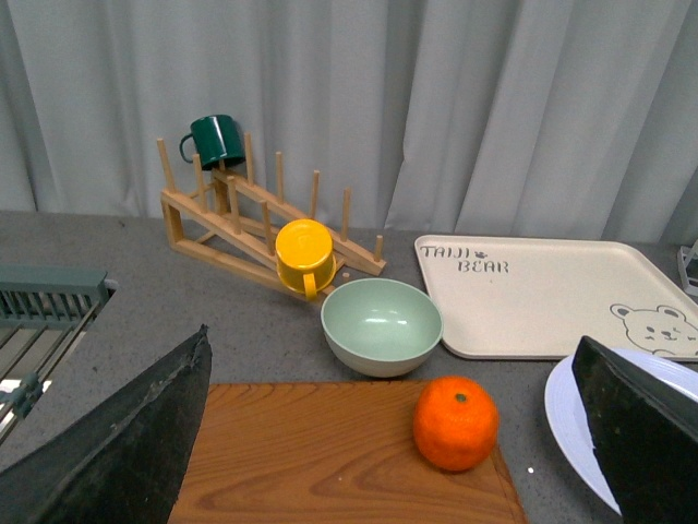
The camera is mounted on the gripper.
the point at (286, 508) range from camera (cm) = 34.9
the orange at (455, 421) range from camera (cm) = 35.2
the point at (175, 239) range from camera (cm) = 66.8
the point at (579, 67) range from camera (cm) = 62.7
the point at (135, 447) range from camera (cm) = 7.0
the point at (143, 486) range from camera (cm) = 7.3
